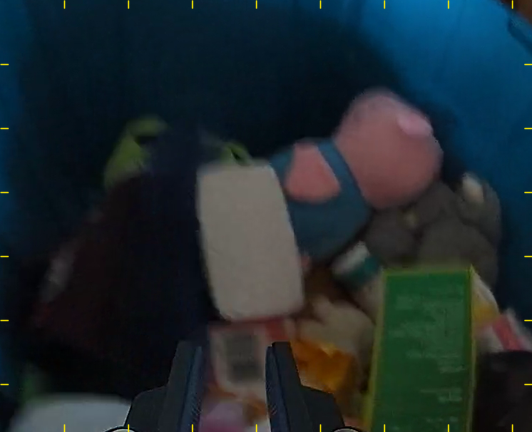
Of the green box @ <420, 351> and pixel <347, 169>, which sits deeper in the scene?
pixel <347, 169>

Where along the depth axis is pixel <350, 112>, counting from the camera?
38 cm

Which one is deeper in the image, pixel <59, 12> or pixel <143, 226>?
pixel <59, 12>

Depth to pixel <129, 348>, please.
19 cm

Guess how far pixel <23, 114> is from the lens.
29 cm

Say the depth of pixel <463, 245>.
31 cm

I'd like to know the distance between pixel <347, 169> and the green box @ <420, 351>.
18 cm

